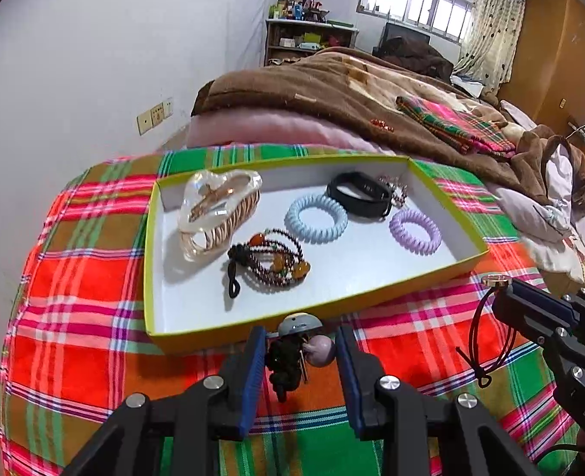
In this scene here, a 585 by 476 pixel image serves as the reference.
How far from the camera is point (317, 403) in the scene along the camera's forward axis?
13.5 cm

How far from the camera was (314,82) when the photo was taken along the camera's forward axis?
0.51 metres

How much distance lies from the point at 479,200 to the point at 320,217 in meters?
0.26

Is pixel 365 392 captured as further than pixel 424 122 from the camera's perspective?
No

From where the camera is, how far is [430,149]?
45.4 cm

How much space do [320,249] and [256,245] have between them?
54mm

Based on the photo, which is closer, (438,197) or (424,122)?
(438,197)

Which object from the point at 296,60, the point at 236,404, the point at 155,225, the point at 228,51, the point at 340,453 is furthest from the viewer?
the point at 296,60

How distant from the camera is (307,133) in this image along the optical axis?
1.435ft

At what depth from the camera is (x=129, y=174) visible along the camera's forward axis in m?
0.27

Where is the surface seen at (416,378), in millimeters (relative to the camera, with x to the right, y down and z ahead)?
(85, 94, 147)

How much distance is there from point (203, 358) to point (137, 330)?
0.05m

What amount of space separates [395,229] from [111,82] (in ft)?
3.50

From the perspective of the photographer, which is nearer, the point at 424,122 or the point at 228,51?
the point at 424,122

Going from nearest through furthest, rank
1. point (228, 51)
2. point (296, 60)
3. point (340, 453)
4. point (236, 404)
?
point (236, 404) < point (340, 453) < point (228, 51) < point (296, 60)

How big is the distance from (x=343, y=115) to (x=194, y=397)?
1.574 ft

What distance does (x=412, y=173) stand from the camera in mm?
284

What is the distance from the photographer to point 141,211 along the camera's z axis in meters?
0.23

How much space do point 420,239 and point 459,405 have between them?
0.20 metres

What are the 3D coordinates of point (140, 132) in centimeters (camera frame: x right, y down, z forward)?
(-65.9, -47.2, 95.1)

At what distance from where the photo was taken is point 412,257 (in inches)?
8.64

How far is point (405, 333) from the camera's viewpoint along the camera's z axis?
6.75 inches

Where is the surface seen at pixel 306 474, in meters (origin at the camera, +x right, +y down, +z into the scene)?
(0.007, 0.131, 0.104)
